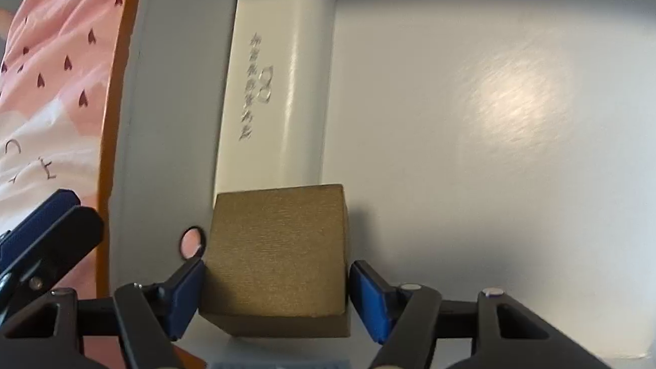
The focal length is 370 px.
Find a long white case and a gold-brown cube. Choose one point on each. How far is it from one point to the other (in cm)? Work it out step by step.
Long white case: at (279, 81), depth ≈ 21.4 cm
Gold-brown cube: at (275, 252), depth ≈ 12.8 cm
Offset in the image plane ≈ 8.0 cm
Depth offset = 21.4 - 12.8 = 8.6 cm
Total distance = sqrt(offset in the image plane^2 + depth offset^2) = sqrt(8.0^2 + 8.6^2) = 11.7 cm
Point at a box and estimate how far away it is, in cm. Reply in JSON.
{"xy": [118, 121], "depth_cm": 16.9}
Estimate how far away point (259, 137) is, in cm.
22.2
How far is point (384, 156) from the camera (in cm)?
20.6
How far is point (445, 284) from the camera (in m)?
0.18
